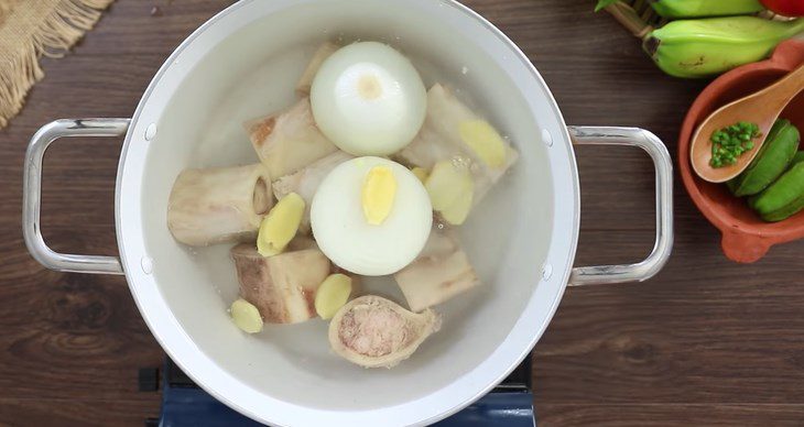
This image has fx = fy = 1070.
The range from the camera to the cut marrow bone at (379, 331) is 28 inches.
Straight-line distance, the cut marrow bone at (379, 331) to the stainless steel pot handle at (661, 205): 8 inches.
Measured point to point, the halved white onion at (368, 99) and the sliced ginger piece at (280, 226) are 4 inches apart.
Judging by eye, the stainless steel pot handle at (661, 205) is 26 inches from the camera.
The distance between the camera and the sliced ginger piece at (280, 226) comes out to 28 inches.
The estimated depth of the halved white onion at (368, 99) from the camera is 28 inches.
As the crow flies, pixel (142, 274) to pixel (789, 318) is 18 inches.
